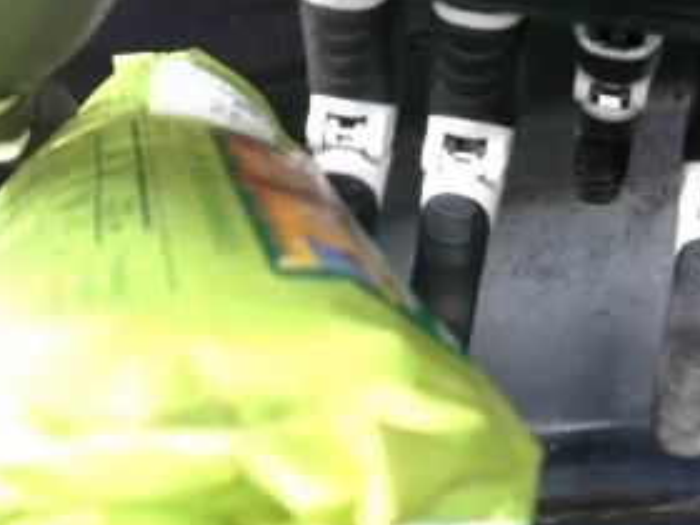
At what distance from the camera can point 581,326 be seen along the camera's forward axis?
330 mm

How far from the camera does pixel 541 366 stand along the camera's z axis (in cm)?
33.5

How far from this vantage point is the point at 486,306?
34.4 cm

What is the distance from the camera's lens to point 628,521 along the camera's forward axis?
291mm

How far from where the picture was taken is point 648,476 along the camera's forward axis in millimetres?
305

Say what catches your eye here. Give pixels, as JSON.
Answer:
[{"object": "crinkled lime-green foil pouch", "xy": [188, 456]}]
